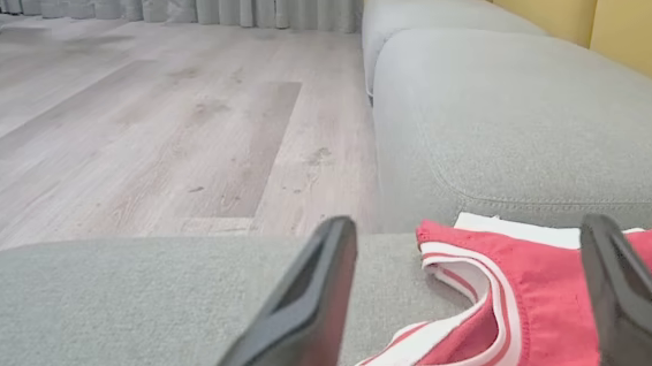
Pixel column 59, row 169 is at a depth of 58.5 inches.
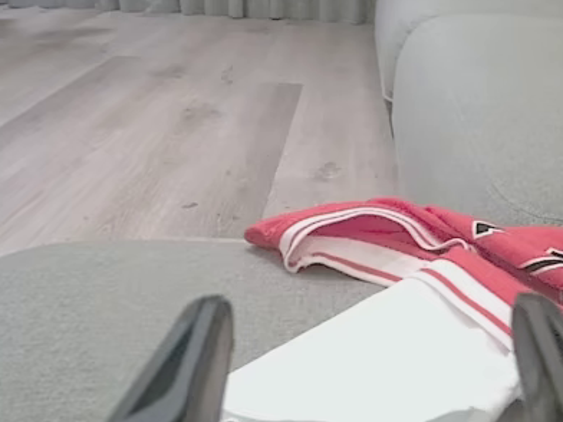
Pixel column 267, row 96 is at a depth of 85.5 inches.
